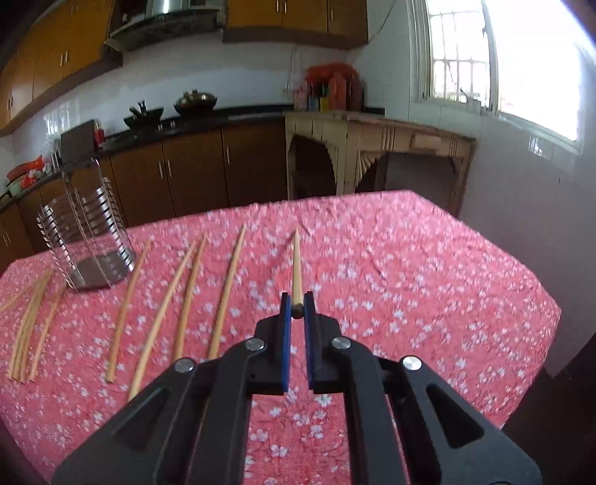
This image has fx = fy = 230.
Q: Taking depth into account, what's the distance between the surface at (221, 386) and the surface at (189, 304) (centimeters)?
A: 20.2 cm
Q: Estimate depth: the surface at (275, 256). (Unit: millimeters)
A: 316 mm
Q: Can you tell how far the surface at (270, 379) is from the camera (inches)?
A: 2.6 in
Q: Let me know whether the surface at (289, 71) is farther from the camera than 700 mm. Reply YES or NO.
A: YES
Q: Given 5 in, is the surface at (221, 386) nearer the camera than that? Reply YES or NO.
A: YES
